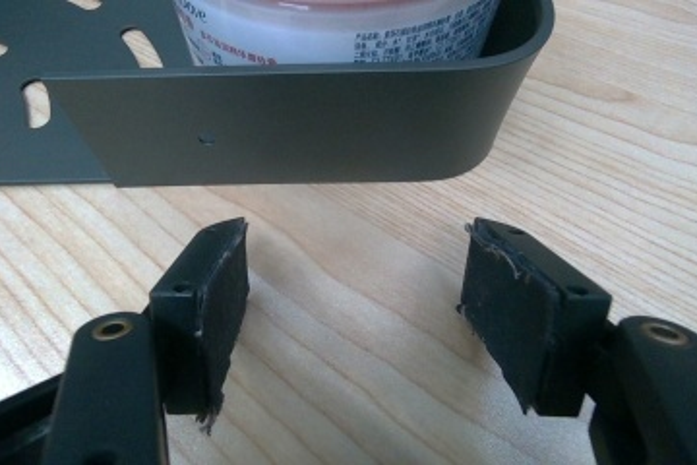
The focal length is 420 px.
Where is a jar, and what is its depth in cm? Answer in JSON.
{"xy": [239, 31], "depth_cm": 9.3}
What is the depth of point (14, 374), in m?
0.100
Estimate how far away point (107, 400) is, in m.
0.049
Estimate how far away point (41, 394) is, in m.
0.061
